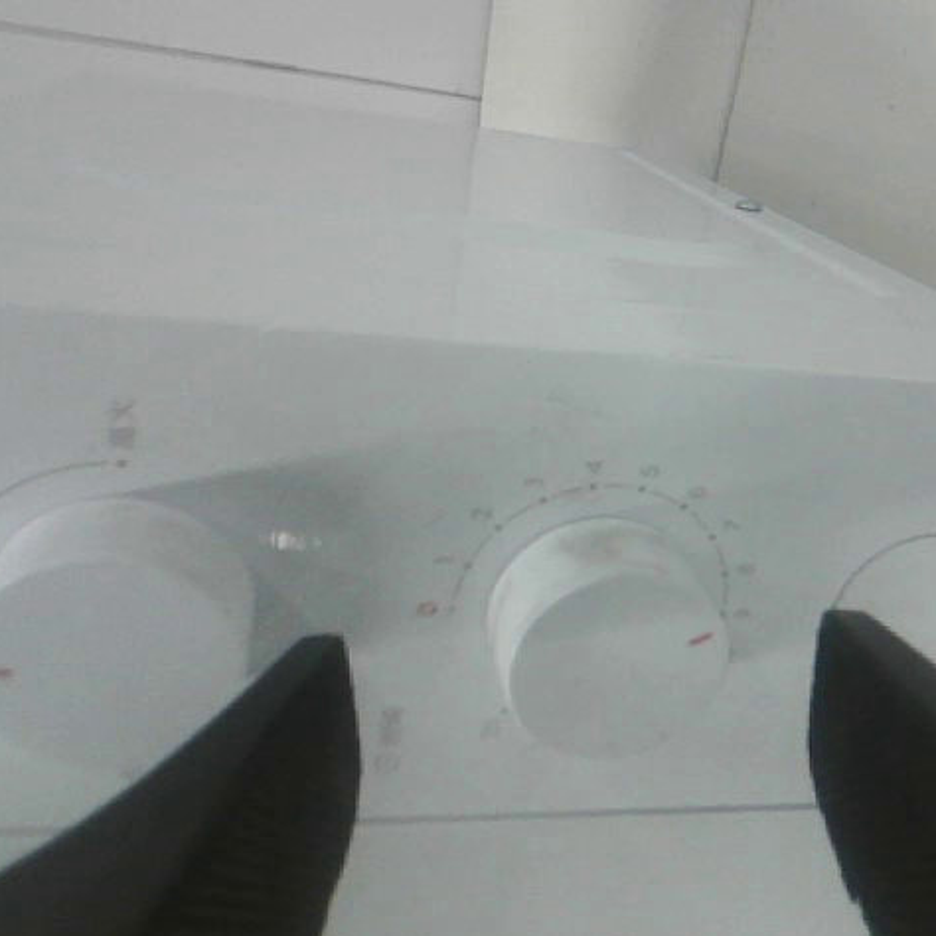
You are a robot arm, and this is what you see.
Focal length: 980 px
Question: Is the round button seen at <605, 626> small enough across to fit a 6cm opening?
Answer: Yes

Question: Need depth of the round button seen at <605, 626> from the camera. (Unit: cm) Tell me briefly.
Answer: 15.0cm.

